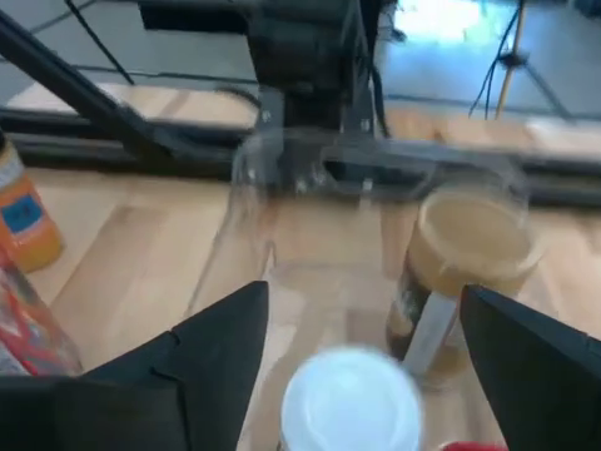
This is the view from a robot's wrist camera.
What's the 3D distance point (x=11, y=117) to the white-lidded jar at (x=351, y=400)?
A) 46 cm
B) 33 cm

A

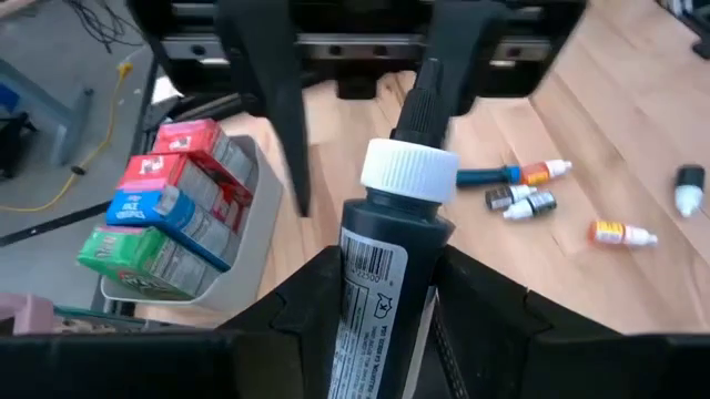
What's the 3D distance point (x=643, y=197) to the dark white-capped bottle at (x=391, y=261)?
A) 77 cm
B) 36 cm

B

